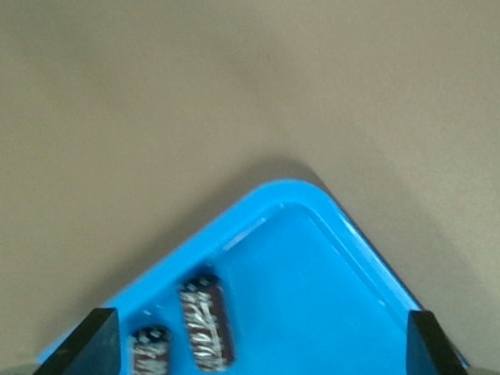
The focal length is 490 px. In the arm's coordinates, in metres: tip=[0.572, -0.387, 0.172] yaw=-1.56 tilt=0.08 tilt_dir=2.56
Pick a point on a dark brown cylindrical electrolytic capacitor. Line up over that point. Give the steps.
Dark brown cylindrical electrolytic capacitor: pixel (204, 316)
Spot straight below the gripper: (290, 203)
Gap right in the image ≈ -0.059 m
Gap up in the image ≈ -0.073 m
Image right, in the arm's axes = (cos(yaw), sin(yaw)) = (cos(-1.56), sin(-1.56)) = (0.011, -1.000)
Image up, in the arm's axes = (-sin(yaw), cos(yaw)) = (1.000, 0.011)
Move = gap right × image right + gap up × image up = -0.059 × (0.011, -1.000) + (-0.073) × (1.000, 0.011) = (-0.074, 0.058) m
Goal = tip + move = (0.572, -0.387) + (-0.074, 0.058) = (0.498, -0.329) m
Distance to move = √((-0.074)² + 0.058²) = 0.094 m
Lined up before the move (within 0.02 m)? 0.094 ≥ 0.02, so no
